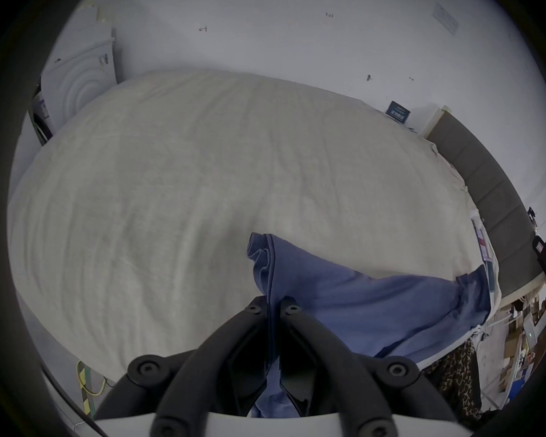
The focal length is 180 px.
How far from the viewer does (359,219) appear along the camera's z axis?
0.281 meters

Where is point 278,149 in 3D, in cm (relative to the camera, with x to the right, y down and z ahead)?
(1.0, -13.5, 32.9)

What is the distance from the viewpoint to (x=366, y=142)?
457 mm

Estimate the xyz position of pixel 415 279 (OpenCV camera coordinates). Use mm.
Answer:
(238, 100, 217)

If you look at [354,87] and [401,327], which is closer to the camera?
[401,327]

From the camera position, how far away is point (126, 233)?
18.6 centimetres

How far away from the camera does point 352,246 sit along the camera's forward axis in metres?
0.249

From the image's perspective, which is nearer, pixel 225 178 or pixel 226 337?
pixel 226 337

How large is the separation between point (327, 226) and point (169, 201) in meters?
0.237

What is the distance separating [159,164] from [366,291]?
37.9 cm

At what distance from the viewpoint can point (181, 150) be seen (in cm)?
28.2

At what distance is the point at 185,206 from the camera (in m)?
0.227

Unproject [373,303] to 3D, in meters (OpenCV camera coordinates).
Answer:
(0.137, 0.115, 0.194)

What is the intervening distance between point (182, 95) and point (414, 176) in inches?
31.23

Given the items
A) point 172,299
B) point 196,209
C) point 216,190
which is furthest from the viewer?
point 216,190

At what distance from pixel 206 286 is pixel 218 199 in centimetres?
12.3

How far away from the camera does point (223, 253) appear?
0.672 ft

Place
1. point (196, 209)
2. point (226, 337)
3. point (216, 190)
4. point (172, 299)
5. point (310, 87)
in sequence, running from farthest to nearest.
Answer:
point (310, 87), point (216, 190), point (196, 209), point (172, 299), point (226, 337)

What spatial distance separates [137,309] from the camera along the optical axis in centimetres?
14.4

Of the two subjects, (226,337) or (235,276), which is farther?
(235,276)

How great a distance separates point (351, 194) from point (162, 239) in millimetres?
319

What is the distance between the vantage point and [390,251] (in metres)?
0.262

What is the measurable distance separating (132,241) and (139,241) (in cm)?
1.2
